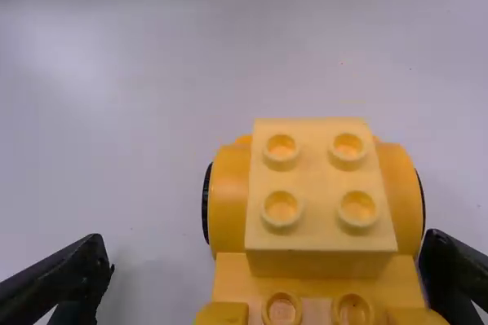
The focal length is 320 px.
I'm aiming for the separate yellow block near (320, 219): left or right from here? right
